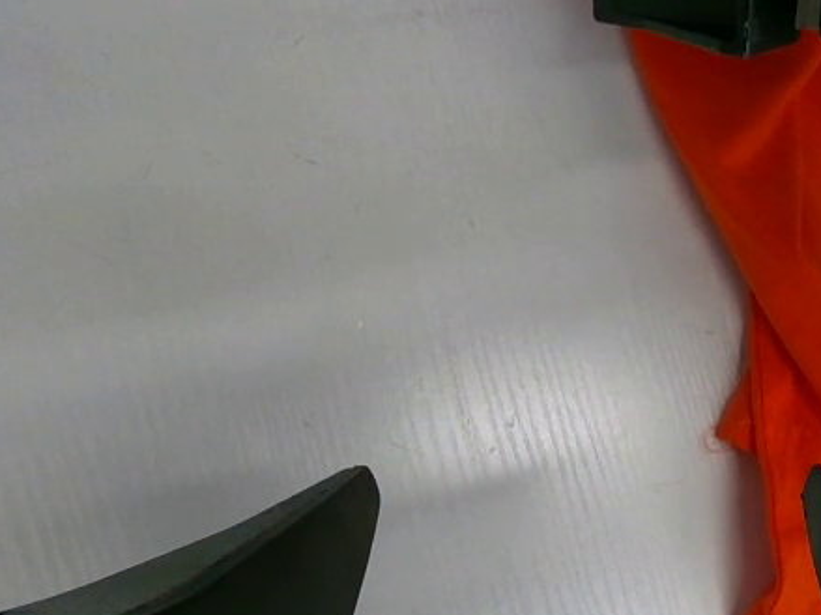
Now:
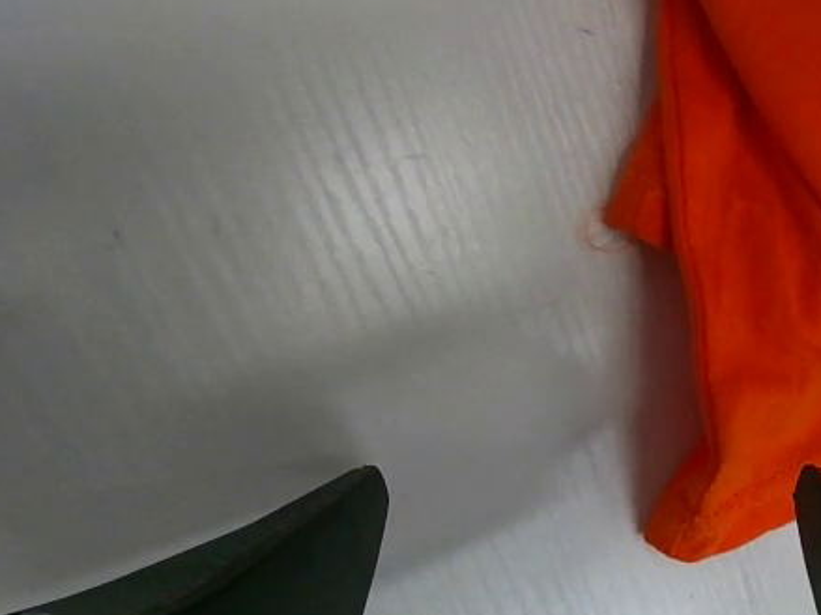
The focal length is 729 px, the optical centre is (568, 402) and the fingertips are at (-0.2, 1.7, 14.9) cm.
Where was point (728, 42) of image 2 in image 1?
[787, 341]
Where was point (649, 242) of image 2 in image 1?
[742, 448]
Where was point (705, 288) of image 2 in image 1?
[775, 476]
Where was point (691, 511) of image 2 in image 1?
out of view
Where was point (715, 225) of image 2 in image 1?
[781, 440]
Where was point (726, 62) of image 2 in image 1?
[788, 351]
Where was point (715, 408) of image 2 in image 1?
[780, 547]
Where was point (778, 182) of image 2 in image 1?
out of view
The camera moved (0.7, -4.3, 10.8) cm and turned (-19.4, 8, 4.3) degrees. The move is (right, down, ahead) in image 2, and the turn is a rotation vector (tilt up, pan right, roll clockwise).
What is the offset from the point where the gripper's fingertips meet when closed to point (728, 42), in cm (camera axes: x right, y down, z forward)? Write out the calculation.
Match in image 1: (787, 341)
Lens distortion: small
With the camera's turn undone = (787, 341) rotated by (19.4, -8, -4.3) degrees = (679, 67)
Disparity in x = 679 - 728 = -49 px
Pixels from centre = 679 - 568 = 111 px
Depth = (focal length * move right - pixels from centre * move ahead) / disparity = (729 * 0.7 - 111 * 10.8) / (-49) = (510.3 - 1198.8) / (-49) = -688.5 / (-49) = 14.1 cm
Right of the camera ≈ 3.2 cm
Down from the camera ≈ -7.1 cm
Offset = (right, down, depth) - fingertips = (3.2, -7.1, 14.1) - (-0.2, 1.7, 14.9) = (3.4, -8.8, -0.8) cm
Between the fingers? no
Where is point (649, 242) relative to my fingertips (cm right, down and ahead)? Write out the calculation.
Match in image 1: (742, 448)
Lens distortion: too large to triangulate
Depth by eye ≈ 16.1 cm
Right of the camera = (x - centre x) * depth / focal length = (649 - 568) * 16.1 / 729 = 1.8 cm
Down from the camera = (y - centre y) * depth / focal length = (242 - 402) * 16.1 / 729 = -3.5 cm
Offset = (right, down, depth) - fingertips = (1.8, -3.5, 16.1) - (-0.2, 1.7, 14.9) = (2.0, -5.2, 1.2) cm
Between the fingers? no
